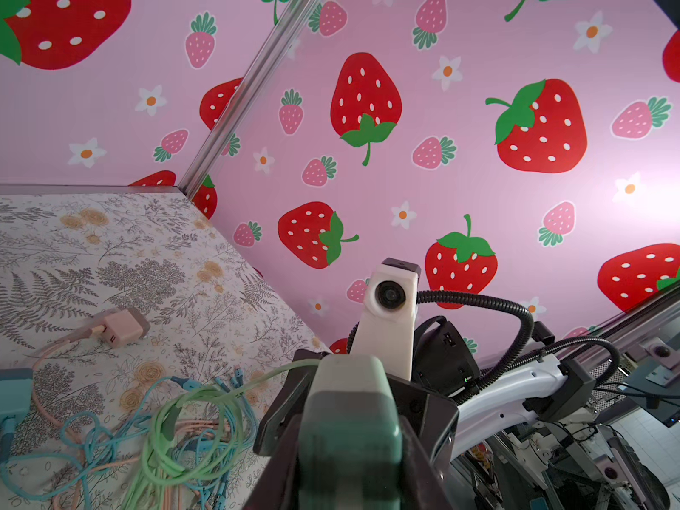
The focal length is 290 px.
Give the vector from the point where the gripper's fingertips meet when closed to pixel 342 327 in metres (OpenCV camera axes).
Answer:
(0.004, 0.137, 0.696)

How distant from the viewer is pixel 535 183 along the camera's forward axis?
59.9 cm

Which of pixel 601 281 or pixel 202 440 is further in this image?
pixel 601 281

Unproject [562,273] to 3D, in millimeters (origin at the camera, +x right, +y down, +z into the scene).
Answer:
(505, 41, 621)

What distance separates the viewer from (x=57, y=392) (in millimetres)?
331

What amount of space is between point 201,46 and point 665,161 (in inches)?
36.10

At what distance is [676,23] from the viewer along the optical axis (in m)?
0.496

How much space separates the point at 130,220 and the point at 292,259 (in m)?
0.357

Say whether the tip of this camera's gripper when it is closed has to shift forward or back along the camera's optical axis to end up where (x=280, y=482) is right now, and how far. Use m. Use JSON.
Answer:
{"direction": "back", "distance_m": 0.030}

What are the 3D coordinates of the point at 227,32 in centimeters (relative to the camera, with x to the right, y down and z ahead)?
(-21.8, -40.6, 58.1)

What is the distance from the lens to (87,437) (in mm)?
315

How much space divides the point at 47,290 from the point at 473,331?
79.8cm

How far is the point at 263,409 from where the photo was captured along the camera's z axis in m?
0.497

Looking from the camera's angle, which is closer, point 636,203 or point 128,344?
point 128,344

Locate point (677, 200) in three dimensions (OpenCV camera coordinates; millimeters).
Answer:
(674, -101, 542)

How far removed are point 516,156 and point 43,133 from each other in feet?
2.737

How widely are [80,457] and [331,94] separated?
70.9cm

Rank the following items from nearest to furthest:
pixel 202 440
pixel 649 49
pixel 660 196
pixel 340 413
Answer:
pixel 340 413 → pixel 202 440 → pixel 649 49 → pixel 660 196

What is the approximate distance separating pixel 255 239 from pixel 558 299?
0.770m

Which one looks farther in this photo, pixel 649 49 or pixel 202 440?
pixel 649 49

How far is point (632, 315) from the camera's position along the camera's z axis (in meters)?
0.593

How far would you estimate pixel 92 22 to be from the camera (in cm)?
40.9

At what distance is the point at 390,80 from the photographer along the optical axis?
2.085 ft

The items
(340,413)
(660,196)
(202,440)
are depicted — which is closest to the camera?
(340,413)

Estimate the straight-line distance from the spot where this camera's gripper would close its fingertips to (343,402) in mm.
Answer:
21

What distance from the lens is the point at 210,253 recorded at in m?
0.674

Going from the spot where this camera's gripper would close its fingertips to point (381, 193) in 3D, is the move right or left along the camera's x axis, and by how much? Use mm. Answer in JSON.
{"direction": "right", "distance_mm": 97}
